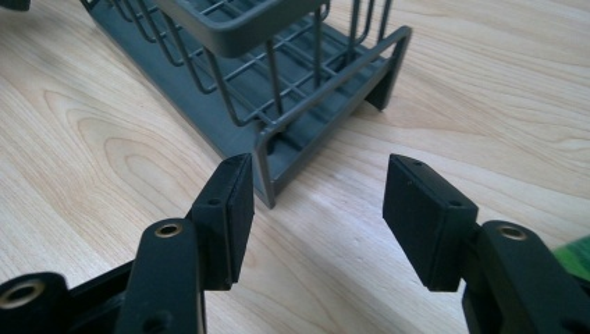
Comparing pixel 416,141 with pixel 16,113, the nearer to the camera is pixel 416,141.
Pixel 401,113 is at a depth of 18.5cm.
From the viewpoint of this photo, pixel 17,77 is 22.4cm away.
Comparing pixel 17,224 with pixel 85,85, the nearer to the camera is pixel 17,224.
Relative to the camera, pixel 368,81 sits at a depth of 14.8cm.
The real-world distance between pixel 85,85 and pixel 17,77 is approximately 5.9cm.
